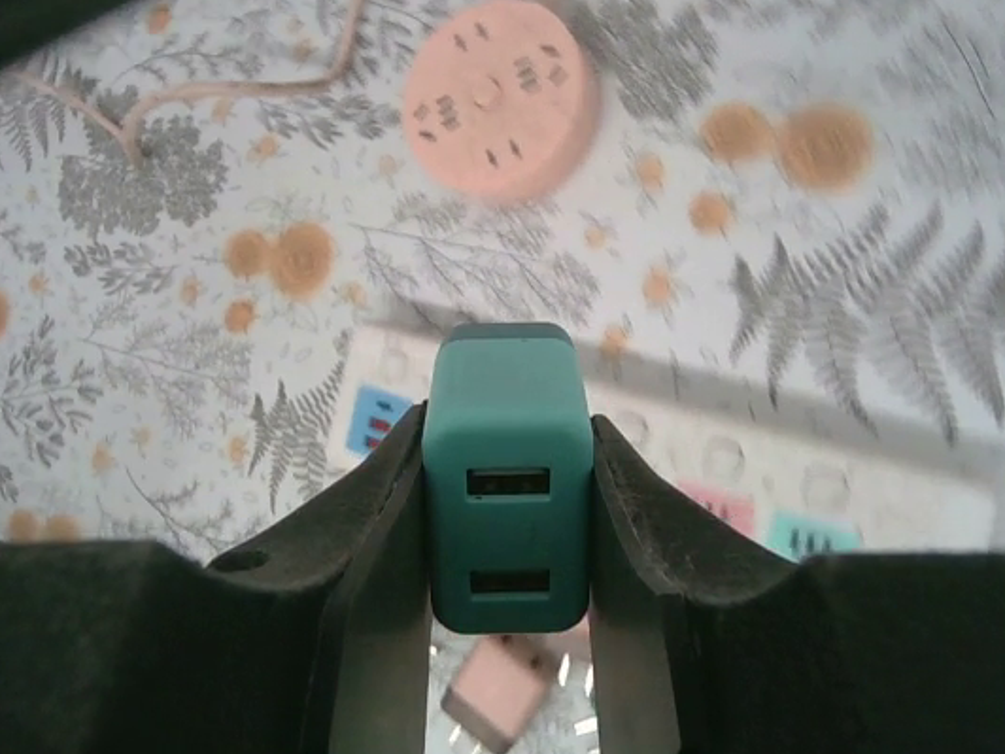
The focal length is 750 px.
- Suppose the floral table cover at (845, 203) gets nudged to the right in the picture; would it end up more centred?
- No.
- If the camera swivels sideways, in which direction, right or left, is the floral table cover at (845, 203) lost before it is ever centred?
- Left.
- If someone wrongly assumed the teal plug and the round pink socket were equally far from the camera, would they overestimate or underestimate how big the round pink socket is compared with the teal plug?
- Underestimate.
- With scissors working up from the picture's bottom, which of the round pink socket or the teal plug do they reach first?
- The teal plug.
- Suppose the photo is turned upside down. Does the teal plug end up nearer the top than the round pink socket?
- Yes.
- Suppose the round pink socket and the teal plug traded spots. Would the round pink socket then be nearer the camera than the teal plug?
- Yes.
